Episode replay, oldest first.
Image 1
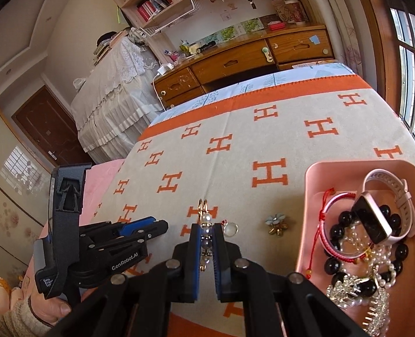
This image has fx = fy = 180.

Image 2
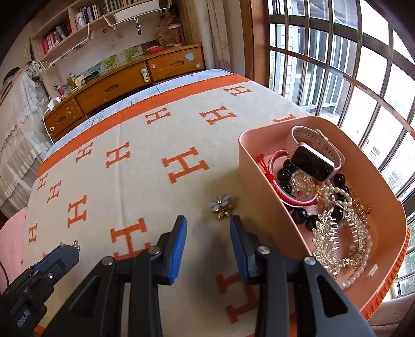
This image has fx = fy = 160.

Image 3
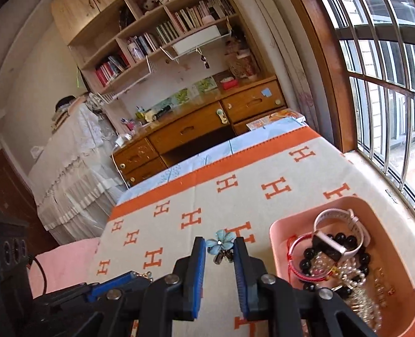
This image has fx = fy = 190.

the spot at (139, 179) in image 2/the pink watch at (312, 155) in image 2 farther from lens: The spot at (139, 179) in image 2
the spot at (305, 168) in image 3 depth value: 12.9in
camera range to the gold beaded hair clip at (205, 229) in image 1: 4.7in
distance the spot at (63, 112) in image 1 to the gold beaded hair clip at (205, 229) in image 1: 147.2in
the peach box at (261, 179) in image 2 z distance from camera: 4.3in
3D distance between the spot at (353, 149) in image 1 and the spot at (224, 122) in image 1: 9.8in
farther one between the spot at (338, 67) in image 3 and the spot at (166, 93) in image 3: The spot at (166, 93) in image 3
